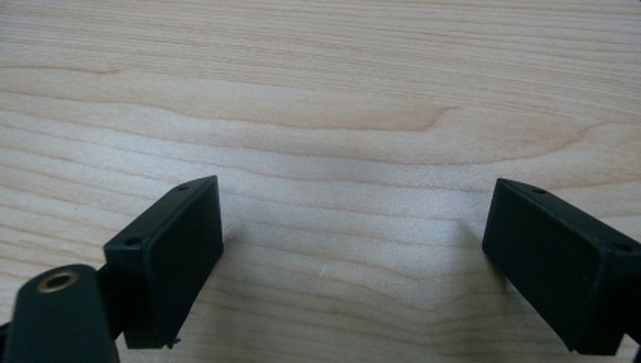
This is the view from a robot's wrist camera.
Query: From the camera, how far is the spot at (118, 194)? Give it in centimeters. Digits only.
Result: 13.7
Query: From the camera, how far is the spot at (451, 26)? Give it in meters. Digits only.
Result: 0.159
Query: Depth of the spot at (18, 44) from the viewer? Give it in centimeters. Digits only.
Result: 16.4
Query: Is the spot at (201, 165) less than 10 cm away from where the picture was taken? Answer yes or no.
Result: No
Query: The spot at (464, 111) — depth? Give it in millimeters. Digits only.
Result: 142
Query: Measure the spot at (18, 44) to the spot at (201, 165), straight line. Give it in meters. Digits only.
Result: 0.121
